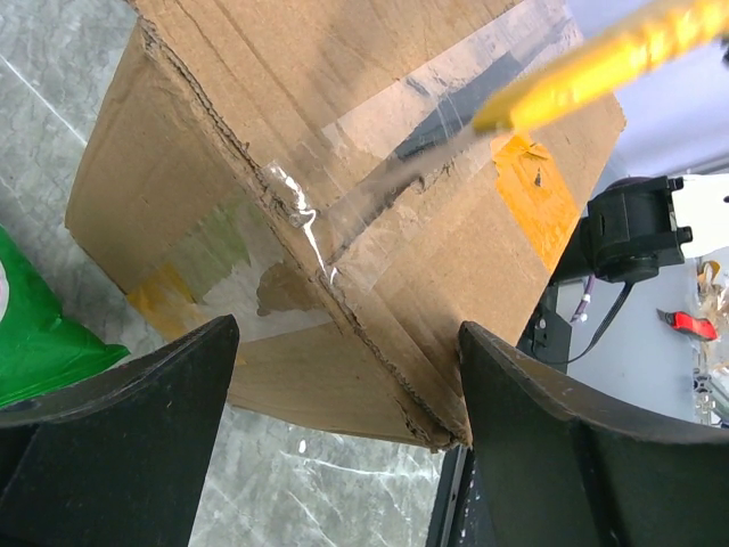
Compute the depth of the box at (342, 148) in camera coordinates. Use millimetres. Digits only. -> 131
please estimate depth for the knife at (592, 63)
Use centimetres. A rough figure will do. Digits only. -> 8
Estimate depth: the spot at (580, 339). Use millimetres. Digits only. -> 540
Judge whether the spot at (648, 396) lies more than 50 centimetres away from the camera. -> Yes
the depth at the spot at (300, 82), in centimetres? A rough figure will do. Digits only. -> 13
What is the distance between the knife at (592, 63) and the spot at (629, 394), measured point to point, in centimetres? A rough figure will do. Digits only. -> 64
